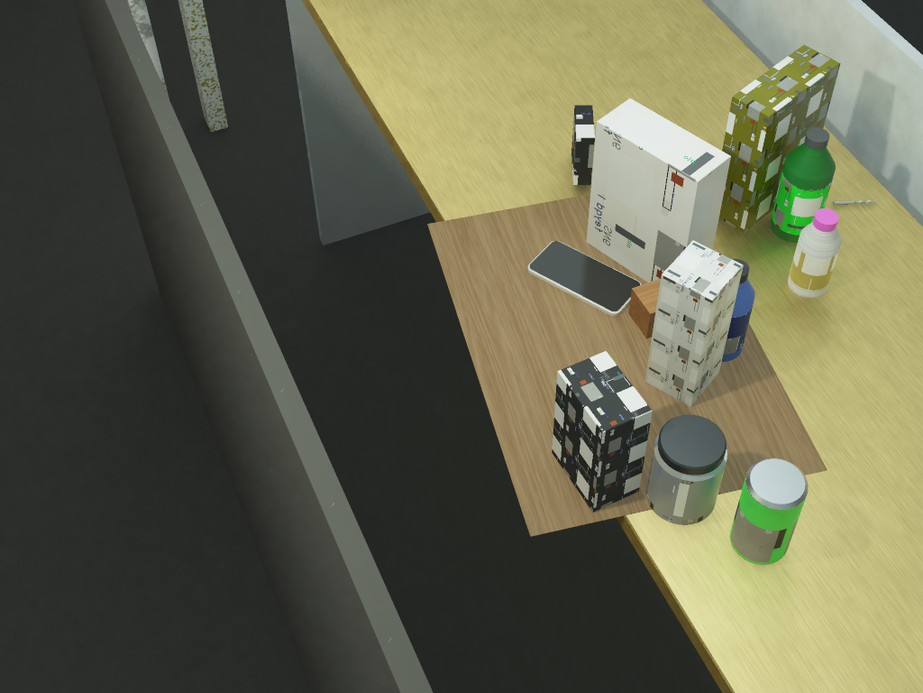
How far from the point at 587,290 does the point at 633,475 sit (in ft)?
1.070

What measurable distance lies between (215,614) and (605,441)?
1039 mm

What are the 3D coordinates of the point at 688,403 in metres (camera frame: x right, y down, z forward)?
(0.282, 0.071, 1.534)

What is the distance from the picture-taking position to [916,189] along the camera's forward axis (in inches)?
71.45

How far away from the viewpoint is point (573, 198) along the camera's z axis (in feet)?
5.853

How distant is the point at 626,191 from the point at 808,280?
0.886 ft

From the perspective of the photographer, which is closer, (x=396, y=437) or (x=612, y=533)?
(x=612, y=533)

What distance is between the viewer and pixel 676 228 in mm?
1565

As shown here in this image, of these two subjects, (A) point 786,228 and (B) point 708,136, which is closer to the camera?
(A) point 786,228

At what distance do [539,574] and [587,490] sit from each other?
770 millimetres

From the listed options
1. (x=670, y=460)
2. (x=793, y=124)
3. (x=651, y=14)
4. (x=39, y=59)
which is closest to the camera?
(x=670, y=460)

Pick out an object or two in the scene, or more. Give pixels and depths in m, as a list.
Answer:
- box (652,189): 1.557 m

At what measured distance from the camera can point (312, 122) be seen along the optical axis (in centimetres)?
244.1

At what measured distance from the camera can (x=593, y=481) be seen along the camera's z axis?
4.583 feet

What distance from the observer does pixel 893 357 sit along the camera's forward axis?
1.582m

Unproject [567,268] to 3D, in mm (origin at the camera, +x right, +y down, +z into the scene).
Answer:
(145, -106, 1682)

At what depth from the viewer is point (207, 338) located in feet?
5.140

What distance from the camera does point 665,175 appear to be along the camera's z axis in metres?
1.523
